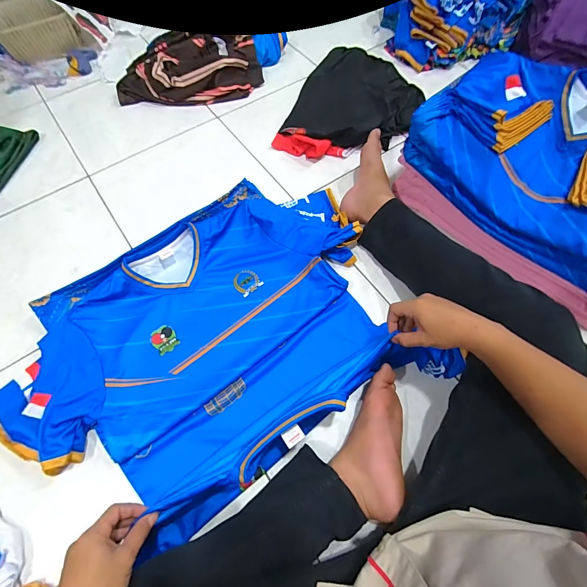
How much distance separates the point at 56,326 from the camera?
65.0cm

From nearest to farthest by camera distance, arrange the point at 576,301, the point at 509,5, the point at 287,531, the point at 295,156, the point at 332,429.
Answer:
the point at 287,531 < the point at 332,429 < the point at 576,301 < the point at 295,156 < the point at 509,5

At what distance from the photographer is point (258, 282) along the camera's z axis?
710 millimetres

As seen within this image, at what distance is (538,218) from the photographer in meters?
0.617

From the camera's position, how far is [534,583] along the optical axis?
25.3 cm

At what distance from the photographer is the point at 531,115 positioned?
65.5 centimetres

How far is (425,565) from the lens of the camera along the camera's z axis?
1.098ft

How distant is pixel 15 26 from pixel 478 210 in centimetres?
141.9

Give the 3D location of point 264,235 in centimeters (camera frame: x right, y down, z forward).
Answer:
(-6.6, -12.9, 71.5)

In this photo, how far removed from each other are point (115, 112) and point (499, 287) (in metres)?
1.074

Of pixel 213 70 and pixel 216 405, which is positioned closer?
pixel 216 405

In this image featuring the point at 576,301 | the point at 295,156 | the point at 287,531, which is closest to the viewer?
the point at 287,531

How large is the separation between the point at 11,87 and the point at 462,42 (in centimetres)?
140.0

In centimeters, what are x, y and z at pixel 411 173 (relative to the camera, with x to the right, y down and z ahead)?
(27.9, -28.4, 75.8)

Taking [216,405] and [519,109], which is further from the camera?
[519,109]

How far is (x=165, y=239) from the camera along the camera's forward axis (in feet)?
2.338

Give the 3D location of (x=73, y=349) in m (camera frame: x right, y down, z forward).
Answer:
(-0.430, 0.109, 0.624)

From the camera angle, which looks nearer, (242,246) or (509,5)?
(242,246)

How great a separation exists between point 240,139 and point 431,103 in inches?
19.52

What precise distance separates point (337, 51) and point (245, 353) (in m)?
0.986

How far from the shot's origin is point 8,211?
0.793 metres

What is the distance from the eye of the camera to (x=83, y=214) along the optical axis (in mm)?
791

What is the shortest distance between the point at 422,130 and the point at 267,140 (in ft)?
1.404
